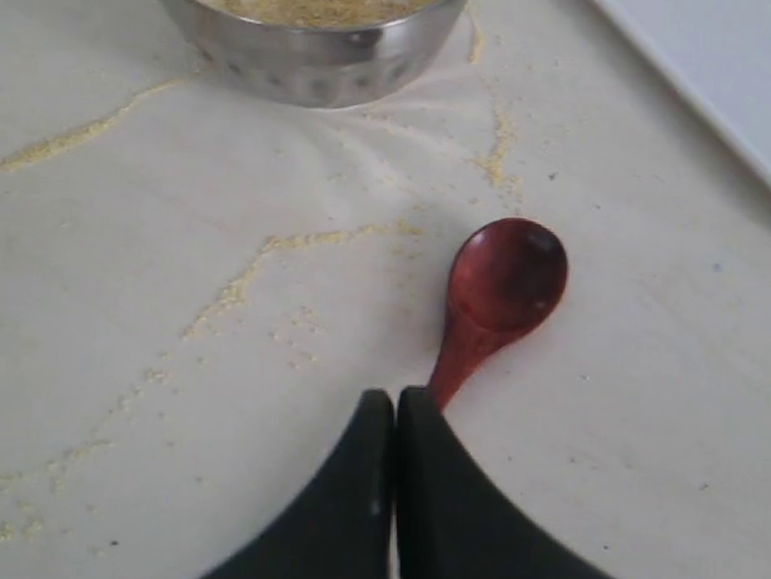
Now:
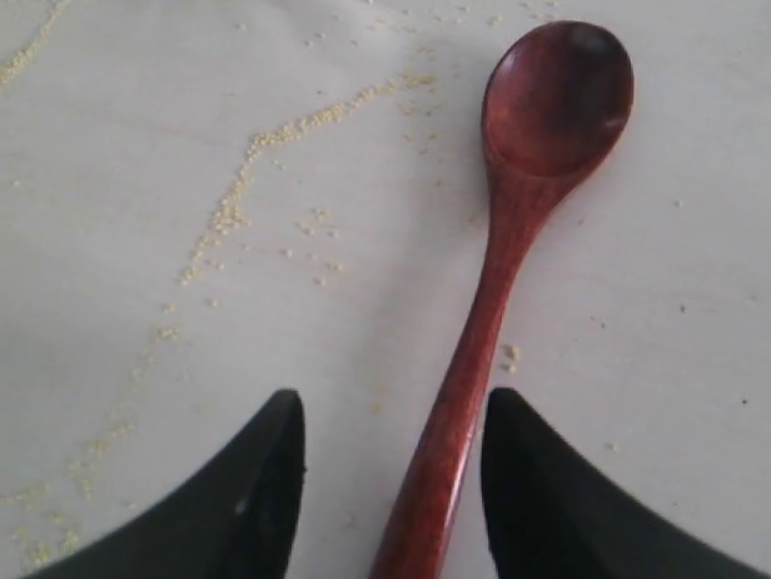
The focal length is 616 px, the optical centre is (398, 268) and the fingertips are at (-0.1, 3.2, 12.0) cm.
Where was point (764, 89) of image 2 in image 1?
[666, 309]
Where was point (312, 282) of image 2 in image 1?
[288, 365]
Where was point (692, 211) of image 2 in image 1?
[595, 386]
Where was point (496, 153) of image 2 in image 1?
[455, 302]
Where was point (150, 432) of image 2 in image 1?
[124, 454]
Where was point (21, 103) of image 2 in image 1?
[86, 163]
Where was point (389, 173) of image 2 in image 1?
[370, 294]
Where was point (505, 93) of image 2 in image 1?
[471, 259]
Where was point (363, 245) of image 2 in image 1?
[336, 345]
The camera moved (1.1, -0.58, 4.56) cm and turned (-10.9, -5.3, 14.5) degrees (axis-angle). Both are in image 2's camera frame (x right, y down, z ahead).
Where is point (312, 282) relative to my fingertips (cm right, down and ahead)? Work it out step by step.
Match in image 1: (288, 365)
Lens distortion: small
With the camera's turn undone = (288, 365) rotated by (10.9, 5.3, -14.5) degrees = (359, 264)
Parallax in x = 359 - 312 = 47 px
Pixels from centre = 359 - 398 = -39 px
Depth = (focal length * move right - pixels from centre * move ahead) / parallax = (616 * 1.1 - (-39) * 4.56) / 47 = (677.6 - (-177.84)) / 47 = 855.44 / 47 = 18.2 cm
Right of the camera = (x - centre x) * depth / focal length = (312 - 398) * 18.2 / 616 = -2.5 cm
Down from the camera = (y - centre y) * depth / focal length = (282 - 268) * 18.2 / 616 = 0.4 cm
From the fingertips = (right, down, depth) - fingertips = (-2.5, 0.4, 18.2) - (-0.1, 3.2, 12.0) = (-2.4, -2.8, 6.2) cm
Between the fingers? no
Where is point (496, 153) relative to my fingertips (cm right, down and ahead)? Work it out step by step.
Match in image 1: (455, 302)
Lens distortion: small
With the camera's turn undone = (455, 302) rotated by (10.9, 5.3, -14.5) degrees = (505, 162)
Parallax in x = 505 - 496 = 9 px, too small to triangulate
Estimated depth ~ 18.2 cm
Right of the camera = (x - centre x) * depth / focal length = (496 - 398) * 18.2 / 616 = 2.9 cm
Down from the camera = (y - centre y) * depth / focal length = (153 - 268) * 18.2 / 616 = -3.4 cm
From the fingertips = (right, down, depth) - fingertips = (2.9, -3.4, 18.2) - (-0.1, 3.2, 12.0) = (3.0, -6.6, 6.2) cm
Between the fingers? no
